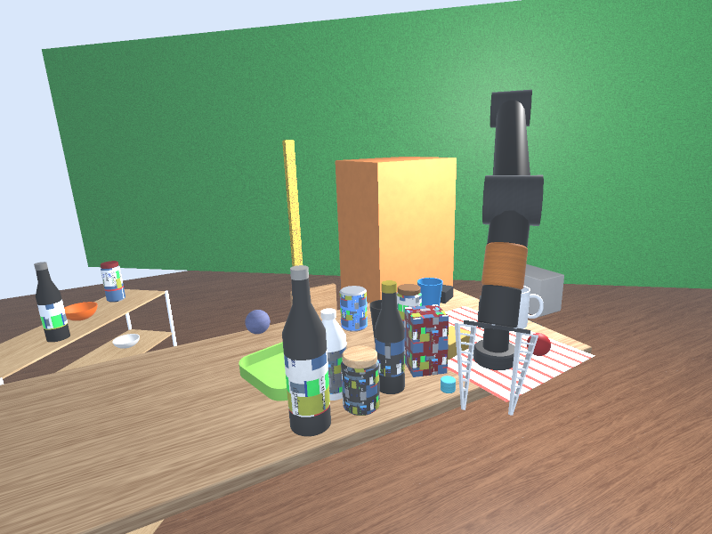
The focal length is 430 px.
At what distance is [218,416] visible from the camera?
32.83 inches

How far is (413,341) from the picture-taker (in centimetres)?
92.2

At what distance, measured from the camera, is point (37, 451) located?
2.477ft

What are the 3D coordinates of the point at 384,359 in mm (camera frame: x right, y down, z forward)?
(58, 184, 867)

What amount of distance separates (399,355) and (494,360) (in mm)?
236

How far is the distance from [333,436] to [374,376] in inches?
4.99

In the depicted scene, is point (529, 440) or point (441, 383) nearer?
point (441, 383)

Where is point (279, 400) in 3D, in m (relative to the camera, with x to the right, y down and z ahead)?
(-0.156, 0.270, 0.878)

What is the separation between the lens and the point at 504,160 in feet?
2.303

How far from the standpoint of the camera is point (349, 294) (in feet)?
3.795

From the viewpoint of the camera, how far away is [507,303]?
609 millimetres

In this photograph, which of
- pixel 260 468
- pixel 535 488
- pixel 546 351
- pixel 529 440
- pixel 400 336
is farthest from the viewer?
pixel 529 440

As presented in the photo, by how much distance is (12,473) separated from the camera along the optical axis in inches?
27.82

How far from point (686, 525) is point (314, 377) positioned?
1.730m

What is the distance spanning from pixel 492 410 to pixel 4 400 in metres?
2.085

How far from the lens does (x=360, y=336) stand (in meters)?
1.153

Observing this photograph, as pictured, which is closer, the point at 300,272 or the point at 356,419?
the point at 300,272

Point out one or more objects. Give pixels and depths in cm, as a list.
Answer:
- bottle (305,361): 72.8 cm
- cup (430,291): 123.8 cm
- ball (257,321): 115.7 cm
